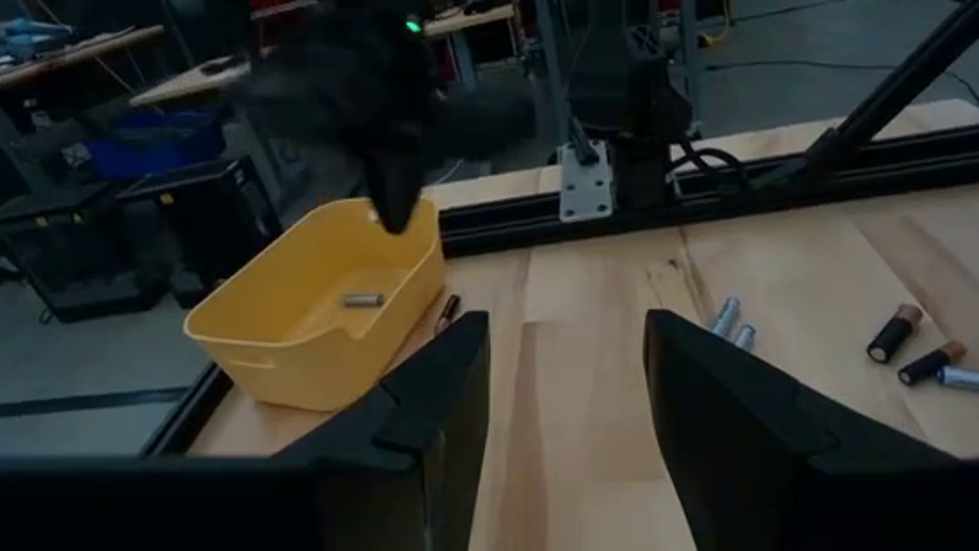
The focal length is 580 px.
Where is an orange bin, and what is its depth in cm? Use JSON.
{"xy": [302, 349], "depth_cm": 37.8}
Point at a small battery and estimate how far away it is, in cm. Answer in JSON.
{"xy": [962, 379], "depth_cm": 31.9}
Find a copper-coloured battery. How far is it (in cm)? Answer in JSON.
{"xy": [903, 322], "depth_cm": 35.7}
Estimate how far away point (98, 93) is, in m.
3.494
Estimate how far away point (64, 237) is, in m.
2.341
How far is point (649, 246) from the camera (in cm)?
51.6
